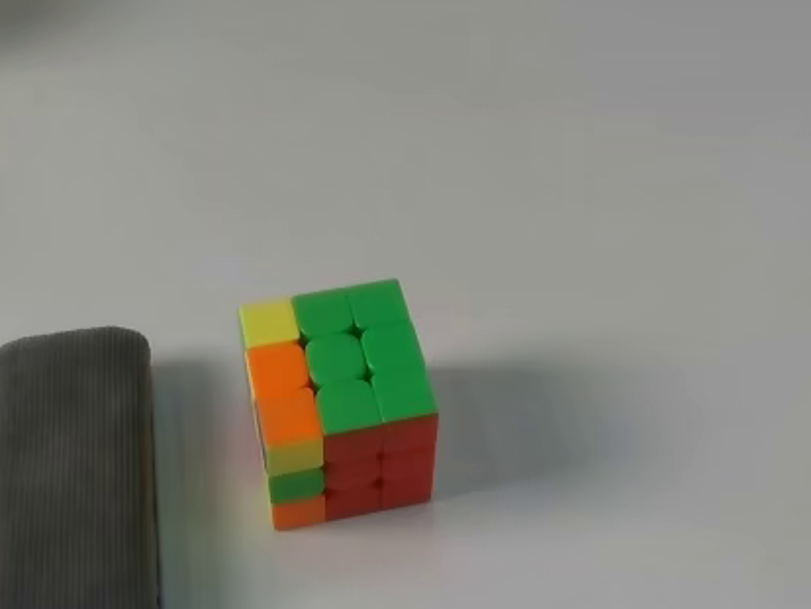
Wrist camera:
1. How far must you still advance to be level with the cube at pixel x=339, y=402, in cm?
approximately 18.9 cm
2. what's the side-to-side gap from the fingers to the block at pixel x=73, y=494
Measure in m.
left by 0.079 m
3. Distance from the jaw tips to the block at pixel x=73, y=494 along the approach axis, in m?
approximately 0.204 m
